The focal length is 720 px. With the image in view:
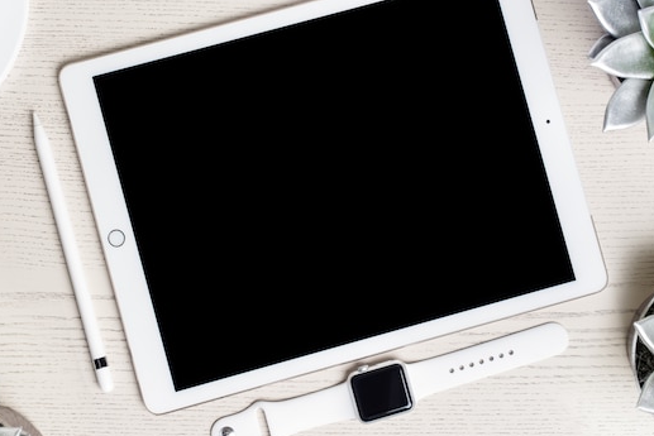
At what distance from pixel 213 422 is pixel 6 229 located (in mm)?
227

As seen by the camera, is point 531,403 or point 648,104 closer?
point 648,104

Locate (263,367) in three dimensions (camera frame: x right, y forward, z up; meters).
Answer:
(-0.05, 0.58, -0.12)

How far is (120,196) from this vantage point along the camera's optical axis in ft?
1.86

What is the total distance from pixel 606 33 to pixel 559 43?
44mm

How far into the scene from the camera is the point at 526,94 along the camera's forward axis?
22.7 inches

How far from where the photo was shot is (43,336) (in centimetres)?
58

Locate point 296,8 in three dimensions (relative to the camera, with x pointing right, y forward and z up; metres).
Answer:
(-0.02, 0.57, 0.17)

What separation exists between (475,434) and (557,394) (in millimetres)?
76

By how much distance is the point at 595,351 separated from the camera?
599 mm

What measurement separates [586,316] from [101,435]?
0.41 metres

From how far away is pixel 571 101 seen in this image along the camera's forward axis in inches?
23.2

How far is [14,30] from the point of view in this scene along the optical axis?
1.77ft

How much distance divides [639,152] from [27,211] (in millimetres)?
503

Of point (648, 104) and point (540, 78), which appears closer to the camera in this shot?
point (648, 104)

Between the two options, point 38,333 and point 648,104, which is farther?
point 38,333

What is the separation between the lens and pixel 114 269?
1.87ft

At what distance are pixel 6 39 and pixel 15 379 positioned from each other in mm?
267

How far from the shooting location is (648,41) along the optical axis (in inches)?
18.7

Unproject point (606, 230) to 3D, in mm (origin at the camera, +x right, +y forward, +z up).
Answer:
(233, 595, -10)

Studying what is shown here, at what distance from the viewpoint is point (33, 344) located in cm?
58
